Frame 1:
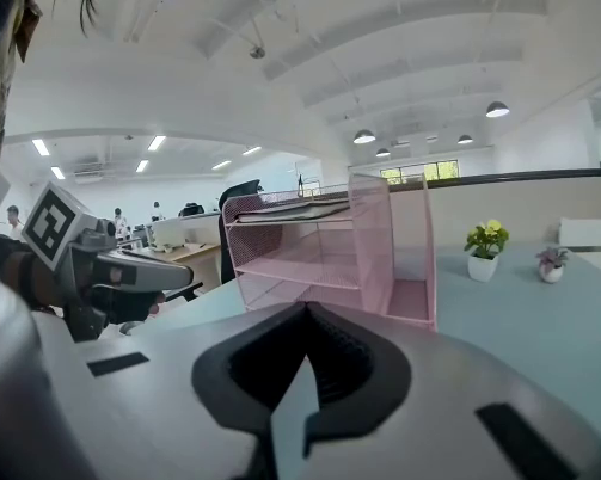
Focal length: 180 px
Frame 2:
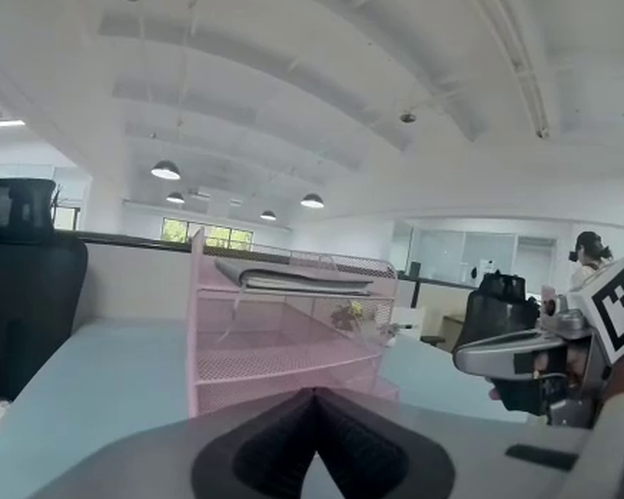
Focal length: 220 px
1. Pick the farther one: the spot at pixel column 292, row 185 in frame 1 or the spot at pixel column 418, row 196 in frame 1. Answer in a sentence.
Comparing how far the spot at pixel column 292, row 185 in frame 1 and the spot at pixel column 418, row 196 in frame 1 are from the camera, the farther is the spot at pixel column 292, row 185 in frame 1.
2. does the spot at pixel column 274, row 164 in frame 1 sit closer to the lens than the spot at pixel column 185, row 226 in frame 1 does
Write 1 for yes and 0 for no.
0
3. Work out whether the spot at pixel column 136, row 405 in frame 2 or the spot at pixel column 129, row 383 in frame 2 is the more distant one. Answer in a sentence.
Of the spot at pixel column 136, row 405 in frame 2 and the spot at pixel column 129, row 383 in frame 2, the one sitting further away is the spot at pixel column 129, row 383 in frame 2.
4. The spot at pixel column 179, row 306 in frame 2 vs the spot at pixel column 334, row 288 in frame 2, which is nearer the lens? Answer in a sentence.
Of the spot at pixel column 179, row 306 in frame 2 and the spot at pixel column 334, row 288 in frame 2, the lower depth value goes to the spot at pixel column 334, row 288 in frame 2.
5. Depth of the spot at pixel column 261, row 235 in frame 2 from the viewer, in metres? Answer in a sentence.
From where the picture was taken, the spot at pixel column 261, row 235 in frame 2 is about 6.21 metres away.
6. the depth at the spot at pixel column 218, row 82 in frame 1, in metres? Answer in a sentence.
Along the camera's viewing axis, the spot at pixel column 218, row 82 in frame 1 is 2.13 metres out.
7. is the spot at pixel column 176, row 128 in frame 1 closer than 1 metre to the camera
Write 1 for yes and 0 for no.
0
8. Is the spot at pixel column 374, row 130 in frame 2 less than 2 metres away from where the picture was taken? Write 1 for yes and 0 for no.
0
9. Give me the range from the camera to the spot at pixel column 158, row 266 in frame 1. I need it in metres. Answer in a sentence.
From where the picture was taken, the spot at pixel column 158, row 266 in frame 1 is about 0.16 metres away.
